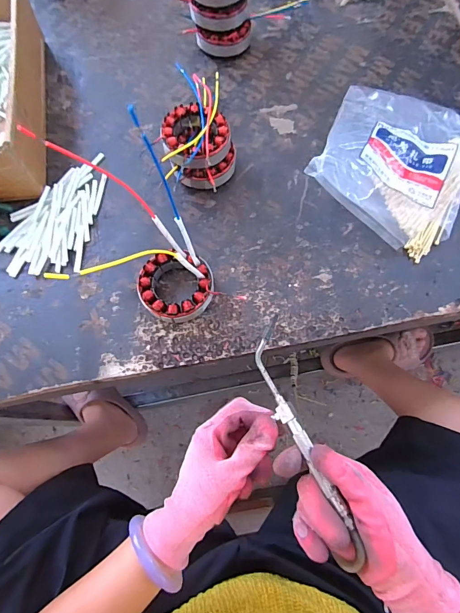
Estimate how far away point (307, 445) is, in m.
0.297
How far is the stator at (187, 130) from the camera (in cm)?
45.9
